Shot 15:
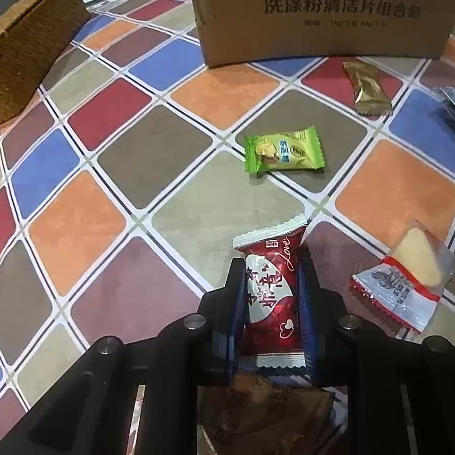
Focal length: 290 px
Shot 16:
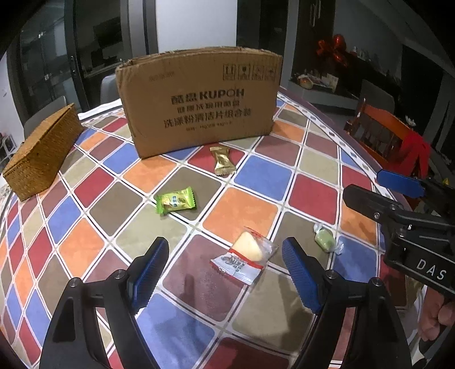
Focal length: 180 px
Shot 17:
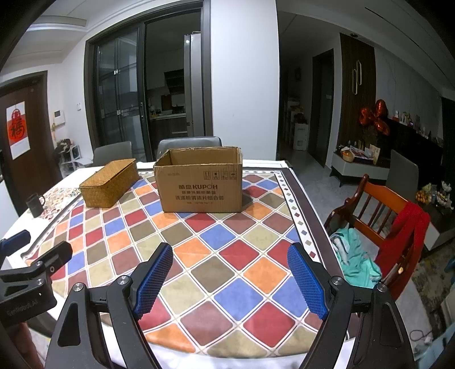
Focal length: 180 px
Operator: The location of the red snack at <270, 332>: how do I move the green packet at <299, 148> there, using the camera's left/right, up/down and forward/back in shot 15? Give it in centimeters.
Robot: 1.6cm left, then 7.4cm down, then 7.2cm back.
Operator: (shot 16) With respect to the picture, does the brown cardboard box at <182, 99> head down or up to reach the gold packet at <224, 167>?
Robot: Down.
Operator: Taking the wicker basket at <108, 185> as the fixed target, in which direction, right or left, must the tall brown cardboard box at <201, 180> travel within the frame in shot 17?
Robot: Left.
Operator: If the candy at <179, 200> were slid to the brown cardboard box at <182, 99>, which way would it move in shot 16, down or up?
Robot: Up.
